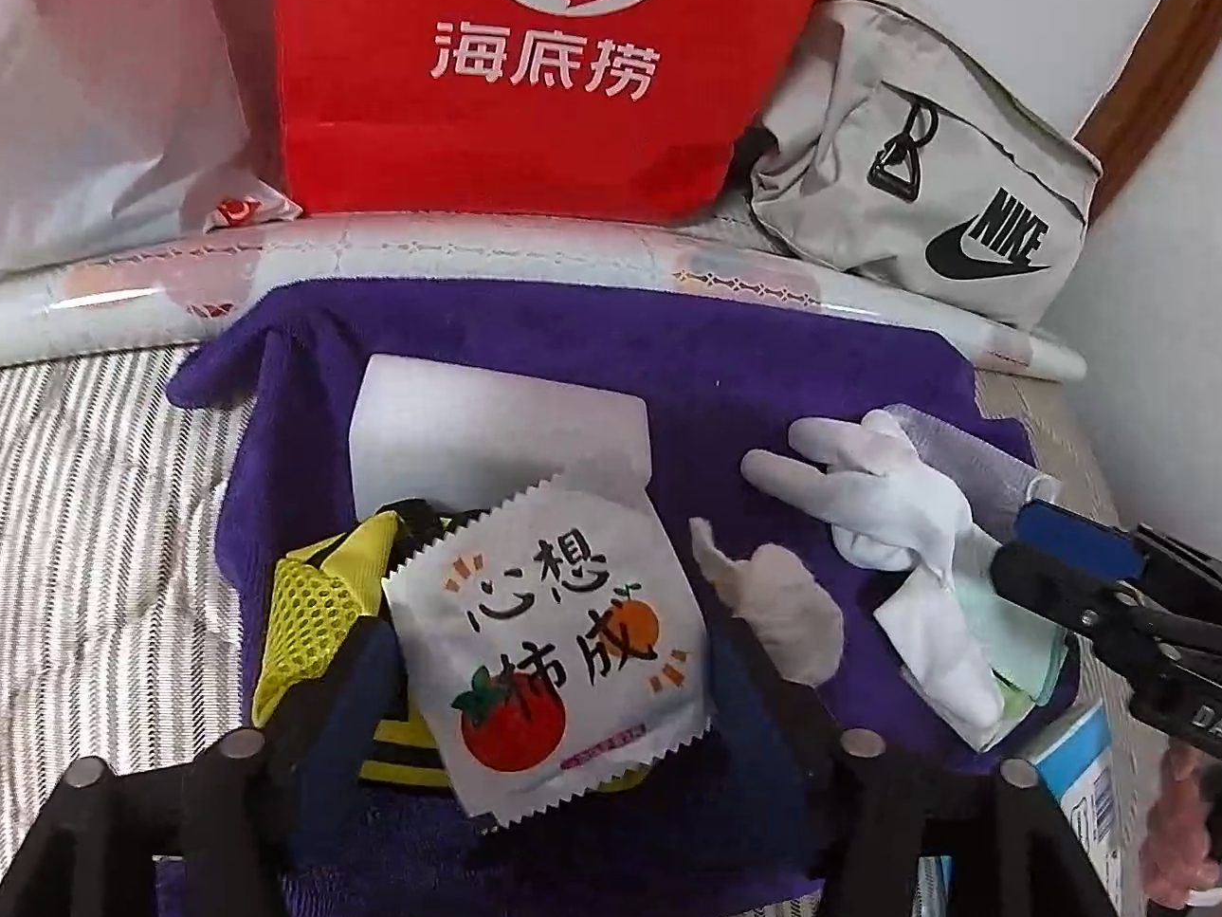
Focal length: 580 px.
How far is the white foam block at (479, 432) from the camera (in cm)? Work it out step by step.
True size ≈ 8.1 cm
Edge pixels: (348, 436), (648, 429)
Apparent size = √((648 − 348)² + (436 − 429)²) = 300 px
Depth = focal length × true size ÷ apparent size = 580 × 8.1 ÷ 300 = 15.7 cm
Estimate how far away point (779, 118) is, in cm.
25.6
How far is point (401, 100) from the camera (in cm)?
20.5
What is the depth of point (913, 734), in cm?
17.3
